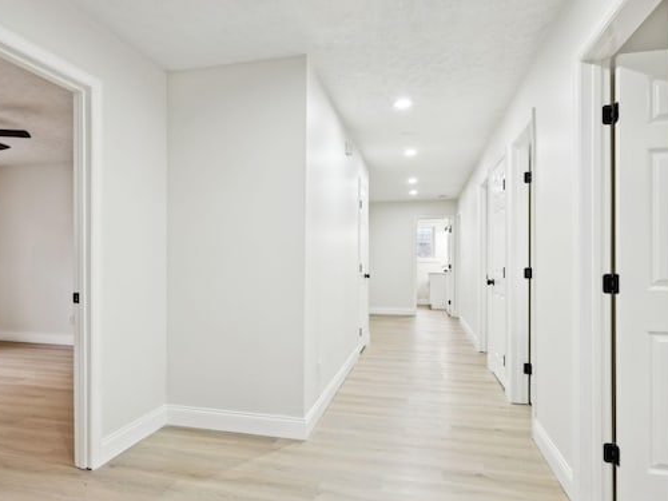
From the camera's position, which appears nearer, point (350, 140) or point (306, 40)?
point (306, 40)

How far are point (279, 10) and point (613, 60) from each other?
5.32ft

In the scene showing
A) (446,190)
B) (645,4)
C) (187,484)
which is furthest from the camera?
(446,190)

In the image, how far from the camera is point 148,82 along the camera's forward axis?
110 inches

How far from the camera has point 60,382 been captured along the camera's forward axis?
3.84 metres

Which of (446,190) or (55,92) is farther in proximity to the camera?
(446,190)

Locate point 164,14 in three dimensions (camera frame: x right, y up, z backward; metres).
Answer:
(-0.93, 1.29, -2.29)

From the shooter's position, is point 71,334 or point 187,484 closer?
point 187,484

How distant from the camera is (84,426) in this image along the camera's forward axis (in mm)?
2222

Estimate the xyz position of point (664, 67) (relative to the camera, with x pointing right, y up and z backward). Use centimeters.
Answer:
(140, 78, -195)

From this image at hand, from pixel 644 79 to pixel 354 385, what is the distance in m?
3.01

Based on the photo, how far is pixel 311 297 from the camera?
2886mm

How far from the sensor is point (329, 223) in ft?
11.5

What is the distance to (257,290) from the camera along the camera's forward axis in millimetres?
2799

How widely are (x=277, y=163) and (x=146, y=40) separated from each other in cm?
108

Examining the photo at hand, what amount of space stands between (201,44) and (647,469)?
10.5 feet

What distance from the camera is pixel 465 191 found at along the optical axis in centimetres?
755

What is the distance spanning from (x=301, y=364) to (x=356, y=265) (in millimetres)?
2217

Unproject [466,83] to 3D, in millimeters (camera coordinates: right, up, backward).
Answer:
(1006, 1275, -3381)

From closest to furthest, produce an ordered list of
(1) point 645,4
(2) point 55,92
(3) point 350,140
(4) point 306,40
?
(1) point 645,4 → (4) point 306,40 → (2) point 55,92 → (3) point 350,140

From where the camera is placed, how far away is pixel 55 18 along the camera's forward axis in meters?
2.06

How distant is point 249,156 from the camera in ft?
9.26

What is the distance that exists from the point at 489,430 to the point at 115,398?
244 cm
